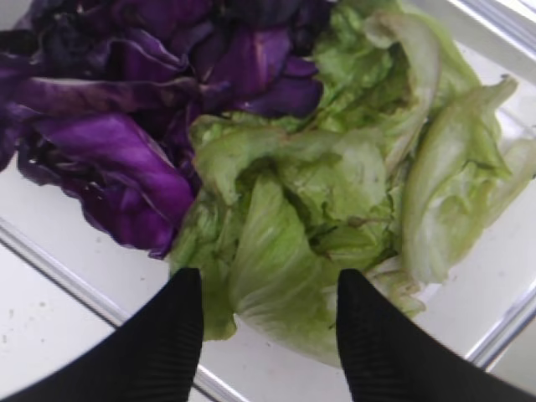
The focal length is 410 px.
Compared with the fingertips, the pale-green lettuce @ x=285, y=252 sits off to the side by four millimetres to the right.
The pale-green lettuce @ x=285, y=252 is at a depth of one hundred nineteen millimetres.
